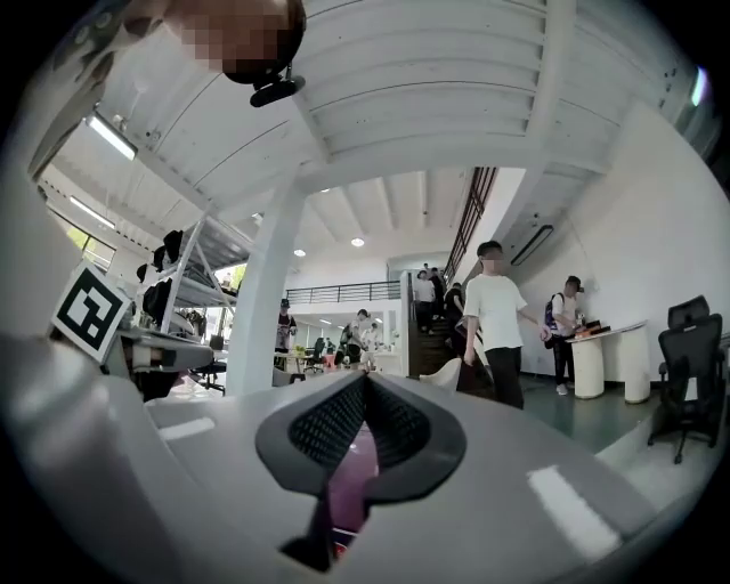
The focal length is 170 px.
Please compute the straight-line distance between the surface at 494,215 and the surface at 499,314. Tell me briefly.
It's about 1.68 m.
Camera-to-surface at 242,370 range? Tell me briefly.
0.85 m.
Who is nearer to the camera, the surface at 499,314 or the surface at 472,268? Tell me briefly.
The surface at 499,314 is in front.
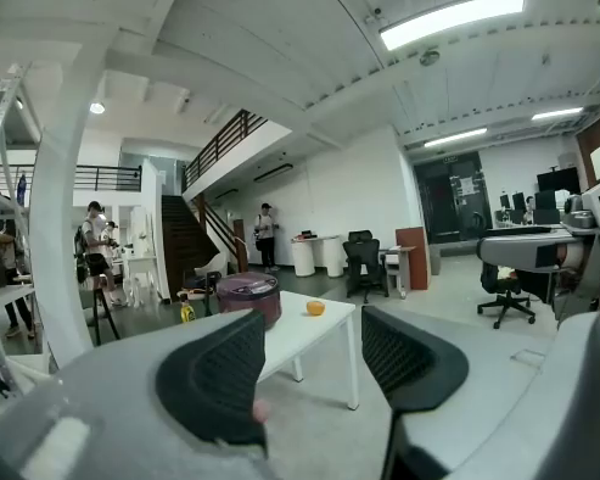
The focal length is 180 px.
Please compute the straight-line distance between the surface at 307,256 and the surface at 292,379. Tell me briefly.
It's about 2.48 m.
Camera-to-surface at 194,286 range? Tell me briefly.
1.58 m.
Who is nearer to the camera, the surface at 320,364 or the surface at 454,183? Tell me briefly.
The surface at 320,364 is in front.
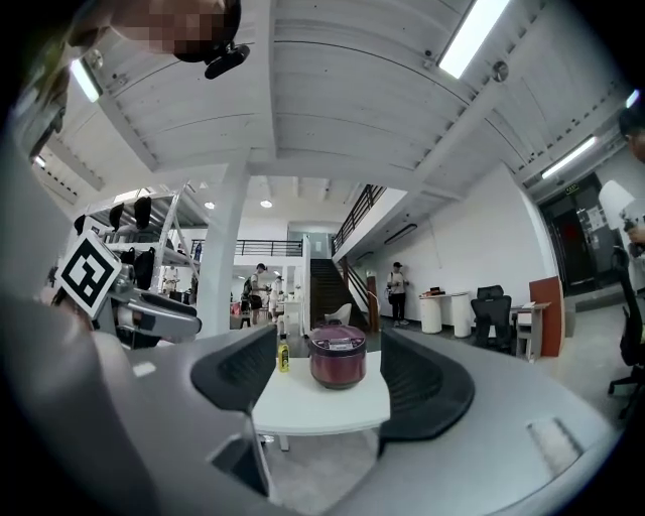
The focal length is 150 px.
Please compute the straight-line distance between the surface at 383,216 and the surface at 274,164. Tell me briefly.
It's about 2.15 m.
Camera-to-surface at 340,393 range? Tell me briefly.
0.47 m.
Who is nearer to the camera, the surface at 383,216 or the surface at 340,131? Tell me briefly.
The surface at 340,131 is in front.
